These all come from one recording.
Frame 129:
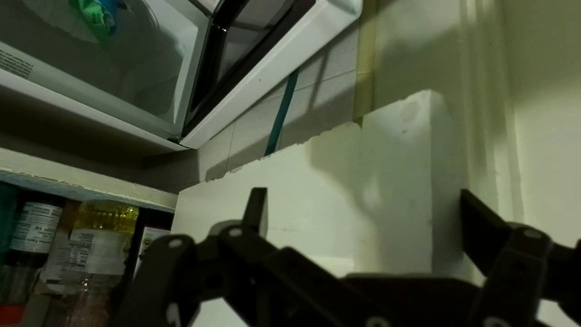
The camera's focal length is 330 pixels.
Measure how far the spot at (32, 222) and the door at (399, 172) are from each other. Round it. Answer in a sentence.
The vector from the spot at (32, 222) to the door at (399, 172) has a length of 49 cm.
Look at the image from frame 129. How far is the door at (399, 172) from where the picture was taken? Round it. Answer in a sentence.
The door at (399, 172) lies at roughly 15 cm from the camera.
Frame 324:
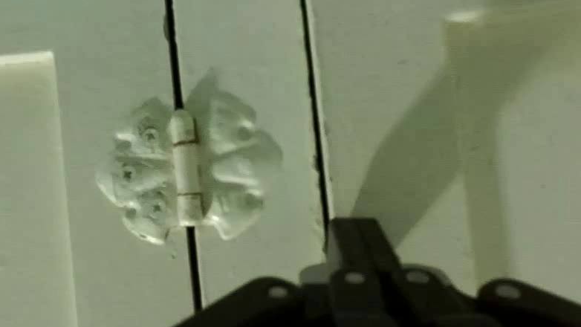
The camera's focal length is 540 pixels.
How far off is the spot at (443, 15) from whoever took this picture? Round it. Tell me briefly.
The spot at (443, 15) sits 19 cm from the camera.
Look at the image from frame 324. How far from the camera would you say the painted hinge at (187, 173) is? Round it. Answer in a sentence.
In camera coordinates, the painted hinge at (187, 173) has a depth of 18 cm.
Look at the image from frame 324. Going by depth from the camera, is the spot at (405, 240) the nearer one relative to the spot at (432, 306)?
No.
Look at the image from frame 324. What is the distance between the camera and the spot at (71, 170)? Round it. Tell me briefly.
The camera depth at the spot at (71, 170) is 19 cm.
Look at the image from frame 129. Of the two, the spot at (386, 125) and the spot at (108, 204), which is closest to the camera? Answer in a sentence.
From the camera's viewpoint, the closer of the spot at (386, 125) and the spot at (108, 204) is the spot at (386, 125).
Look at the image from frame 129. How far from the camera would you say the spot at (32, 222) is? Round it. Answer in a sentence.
Measured from the camera, the spot at (32, 222) is 44 cm away.
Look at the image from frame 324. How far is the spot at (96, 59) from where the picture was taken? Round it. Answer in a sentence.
Measured from the camera, the spot at (96, 59) is 19 cm away.
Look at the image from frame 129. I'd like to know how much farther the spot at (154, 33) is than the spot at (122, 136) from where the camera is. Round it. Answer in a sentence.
Relative to the camera, the spot at (154, 33) is deeper than the spot at (122, 136) by 10 cm.
